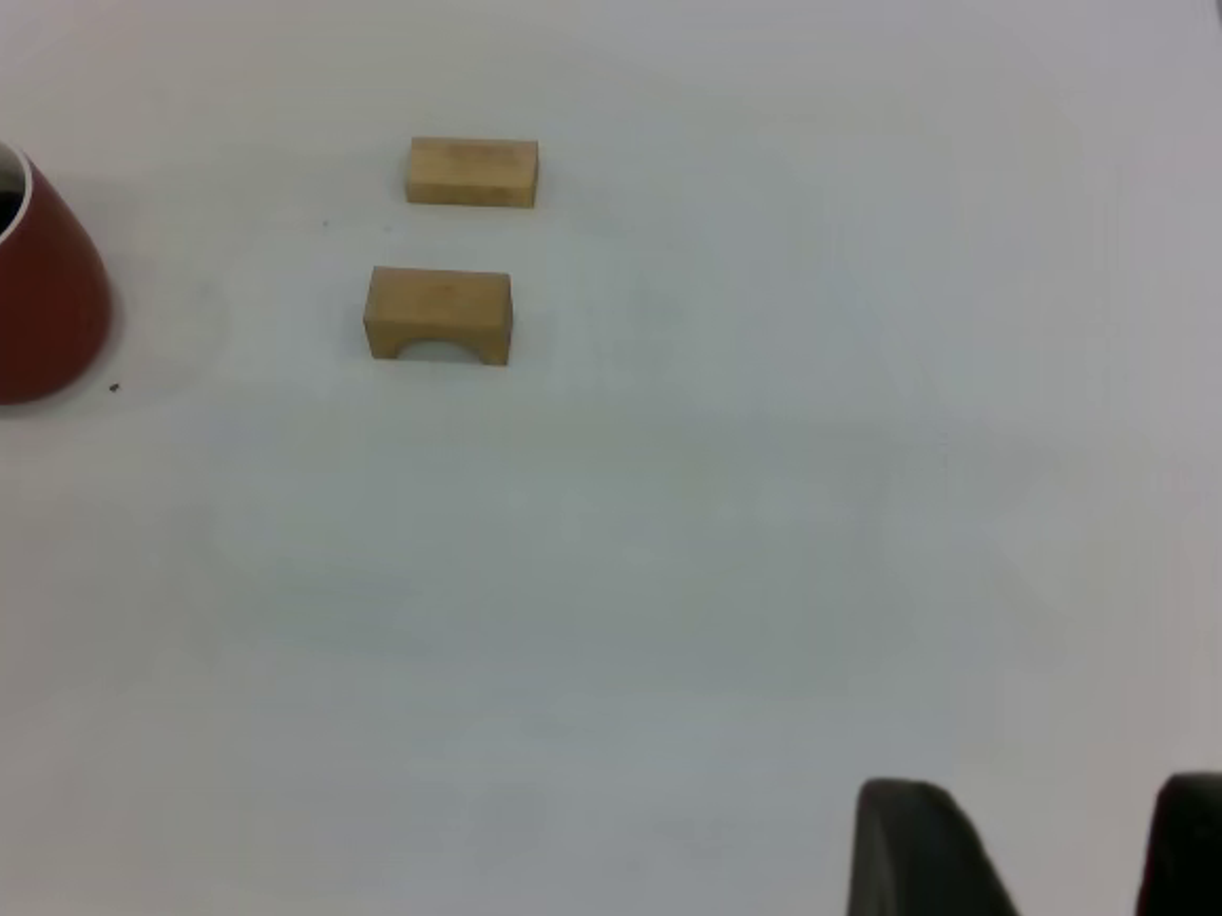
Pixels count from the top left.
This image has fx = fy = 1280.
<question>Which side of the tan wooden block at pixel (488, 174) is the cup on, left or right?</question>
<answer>left</answer>
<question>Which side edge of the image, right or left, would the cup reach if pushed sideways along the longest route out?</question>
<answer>right</answer>
